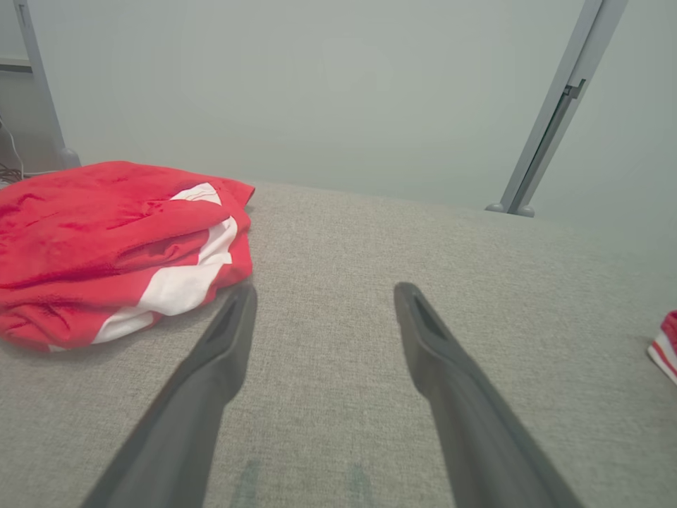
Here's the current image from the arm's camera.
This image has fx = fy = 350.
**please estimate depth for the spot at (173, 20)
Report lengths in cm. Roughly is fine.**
The camera is 59 centimetres from the spot at (173, 20).

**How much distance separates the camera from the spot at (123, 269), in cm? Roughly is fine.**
20 centimetres or so.

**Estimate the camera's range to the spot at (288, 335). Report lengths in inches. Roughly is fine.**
Close to 9 inches.

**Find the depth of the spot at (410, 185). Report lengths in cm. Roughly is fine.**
Approximately 76 centimetres.

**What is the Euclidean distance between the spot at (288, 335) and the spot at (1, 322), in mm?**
My estimate is 154 millimetres.

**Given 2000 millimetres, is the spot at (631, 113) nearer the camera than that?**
Yep

